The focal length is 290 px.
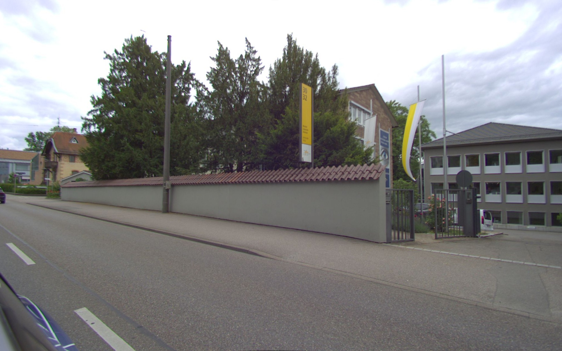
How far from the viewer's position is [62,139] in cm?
5577

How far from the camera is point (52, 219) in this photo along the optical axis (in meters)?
13.8

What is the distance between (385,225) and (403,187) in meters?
1.40

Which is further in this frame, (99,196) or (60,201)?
(60,201)

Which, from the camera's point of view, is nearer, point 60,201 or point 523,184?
point 60,201

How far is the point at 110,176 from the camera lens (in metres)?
22.1

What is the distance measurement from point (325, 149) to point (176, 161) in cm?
1617

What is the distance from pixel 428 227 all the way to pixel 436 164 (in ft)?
127

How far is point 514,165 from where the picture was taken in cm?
3560

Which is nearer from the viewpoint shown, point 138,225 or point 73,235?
point 73,235

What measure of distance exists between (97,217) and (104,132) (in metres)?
14.6

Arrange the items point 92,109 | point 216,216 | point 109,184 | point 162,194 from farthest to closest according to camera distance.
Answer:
point 92,109, point 109,184, point 162,194, point 216,216

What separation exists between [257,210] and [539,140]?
39417 mm

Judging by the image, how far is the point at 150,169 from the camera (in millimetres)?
20467

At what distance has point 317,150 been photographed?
11.3 metres

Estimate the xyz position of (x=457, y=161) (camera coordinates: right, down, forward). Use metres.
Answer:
(26.92, -1.86, 43.35)

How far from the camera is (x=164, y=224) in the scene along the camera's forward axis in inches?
449

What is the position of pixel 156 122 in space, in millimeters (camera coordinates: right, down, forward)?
(-9470, -3973, 22973)

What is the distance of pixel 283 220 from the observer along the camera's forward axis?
10095 mm

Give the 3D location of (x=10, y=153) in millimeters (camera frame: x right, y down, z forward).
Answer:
(-71826, -5438, 78713)

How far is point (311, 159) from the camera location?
10.2m

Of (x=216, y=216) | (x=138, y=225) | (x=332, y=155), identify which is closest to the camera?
(x=332, y=155)

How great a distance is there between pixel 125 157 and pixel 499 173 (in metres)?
41.6
